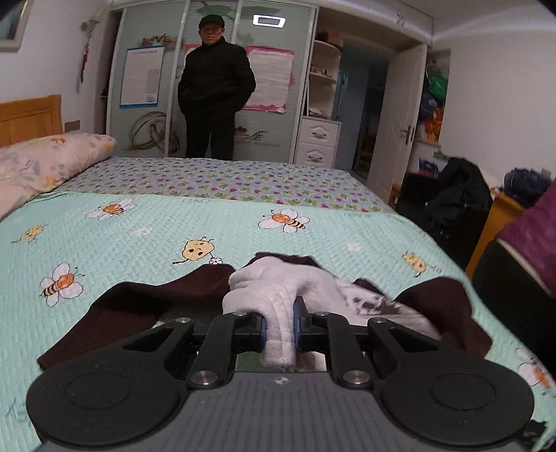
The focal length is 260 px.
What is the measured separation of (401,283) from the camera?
0.578m

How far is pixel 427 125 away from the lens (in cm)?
229.2

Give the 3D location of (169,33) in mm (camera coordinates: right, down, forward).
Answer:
(-1068, -1989, 1730)

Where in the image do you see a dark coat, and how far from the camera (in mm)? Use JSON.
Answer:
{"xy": [215, 91], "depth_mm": 1567}

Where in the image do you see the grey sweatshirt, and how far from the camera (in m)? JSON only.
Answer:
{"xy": [278, 296], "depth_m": 0.139}

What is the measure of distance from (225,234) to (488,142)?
2.142 m

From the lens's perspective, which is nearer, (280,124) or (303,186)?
(303,186)

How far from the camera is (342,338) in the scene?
0.269ft

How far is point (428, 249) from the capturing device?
76.9 centimetres

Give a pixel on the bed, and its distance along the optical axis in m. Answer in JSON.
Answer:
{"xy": [138, 236], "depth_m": 0.614}

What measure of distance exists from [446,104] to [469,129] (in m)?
0.476

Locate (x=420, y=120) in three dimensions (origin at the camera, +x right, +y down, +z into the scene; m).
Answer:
(1.512, -1.321, 2.326)

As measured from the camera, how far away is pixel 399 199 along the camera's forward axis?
1781 mm

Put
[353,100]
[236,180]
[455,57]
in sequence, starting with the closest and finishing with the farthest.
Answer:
1. [236,180]
2. [455,57]
3. [353,100]

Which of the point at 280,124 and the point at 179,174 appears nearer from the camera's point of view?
the point at 179,174

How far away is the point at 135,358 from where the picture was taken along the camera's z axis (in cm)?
6.2

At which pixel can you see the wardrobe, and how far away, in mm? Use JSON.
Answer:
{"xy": [146, 80], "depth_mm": 1909}

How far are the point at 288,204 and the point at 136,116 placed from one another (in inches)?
83.06

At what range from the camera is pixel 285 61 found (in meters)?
2.025

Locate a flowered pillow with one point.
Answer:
(45,160)

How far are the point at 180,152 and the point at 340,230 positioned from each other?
2074 mm

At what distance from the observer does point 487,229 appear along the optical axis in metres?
1.056
